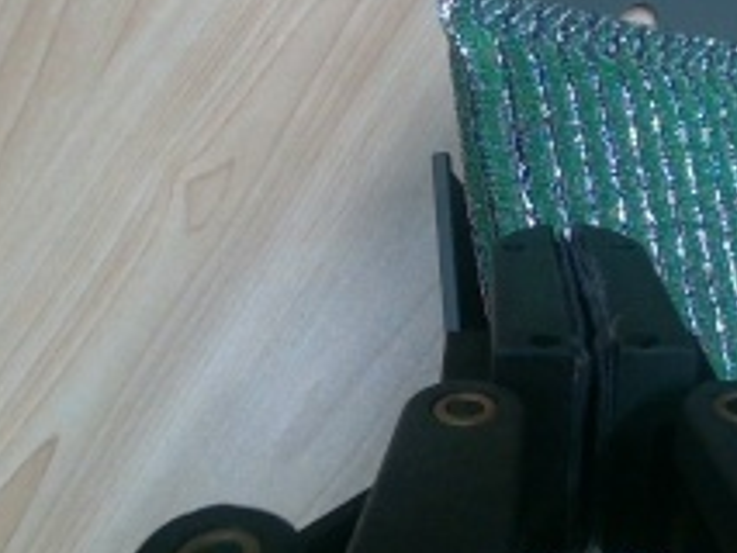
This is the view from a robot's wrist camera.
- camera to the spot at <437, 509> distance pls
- 6 centimetres
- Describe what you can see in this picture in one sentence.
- My black gripper is in front of a green item with shiny silver stripes, above a light wood-grain surface.
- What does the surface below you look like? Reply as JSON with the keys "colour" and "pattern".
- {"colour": "light beige", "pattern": "wood grain"}
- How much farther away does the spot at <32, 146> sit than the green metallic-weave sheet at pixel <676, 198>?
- 10 centimetres
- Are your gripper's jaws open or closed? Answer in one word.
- Closed
